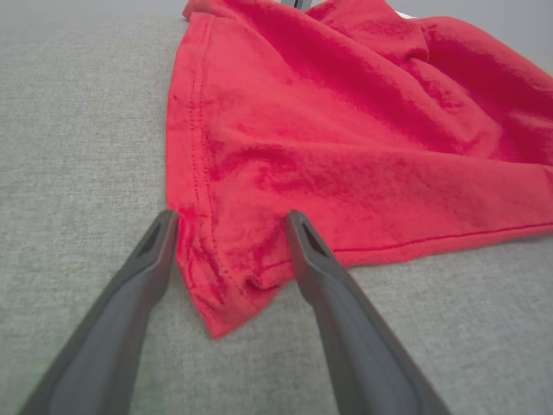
> Could you check which is nearer to the camera, the spot at (233, 378) or the spot at (245, 151)?
(A) the spot at (233, 378)
(B) the spot at (245, 151)
(A)
> Estimate the camera's range to the garment at (228, 270).
(A) 15.4 cm
(B) 9.8 cm
(C) 24.1 cm
(D) 6.3 cm
(B)
> Find the distance between the spot at (460, 116) and the camera.
(A) 13.1 cm
(B) 18.9 cm
(B)
> How far does the camera sit from the spot at (390, 131)?
(A) 27.4 cm
(B) 17.7 cm
(B)
> Measured from the camera, is the spot at (1, 134) farther than the spot at (503, 140)?
(A) Yes
(B) No
(B)
> From the garment at (228, 270), how far is the spot at (374, 41)?
(A) 9.8 cm
(B) 2.4 cm
(C) 19.8 cm
(D) 4.9 cm
(C)
> Work out how far the spot at (374, 41) is from the camera's viewpoint.
(A) 122.7 cm
(B) 37.5 cm
(C) 67.8 cm
(D) 20.7 cm
(D)
